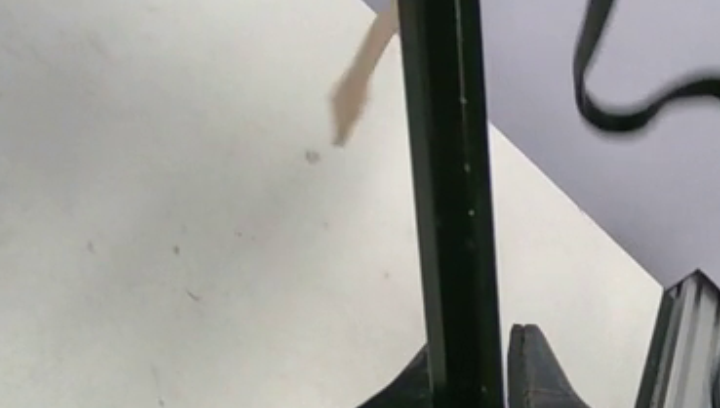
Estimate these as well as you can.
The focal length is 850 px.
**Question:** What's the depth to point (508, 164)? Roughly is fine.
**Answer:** 725 mm, roughly.

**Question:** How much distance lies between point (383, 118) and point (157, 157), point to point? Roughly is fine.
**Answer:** Best guess: 194 mm.

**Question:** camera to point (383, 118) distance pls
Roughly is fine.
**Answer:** Around 665 mm.

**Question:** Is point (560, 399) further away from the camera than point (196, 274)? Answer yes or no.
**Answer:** No

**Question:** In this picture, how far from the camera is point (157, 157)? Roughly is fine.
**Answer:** Somewhere near 534 mm.

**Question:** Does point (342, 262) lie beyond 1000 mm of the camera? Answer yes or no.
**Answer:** No

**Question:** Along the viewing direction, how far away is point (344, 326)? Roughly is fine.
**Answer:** Looks like 539 mm.

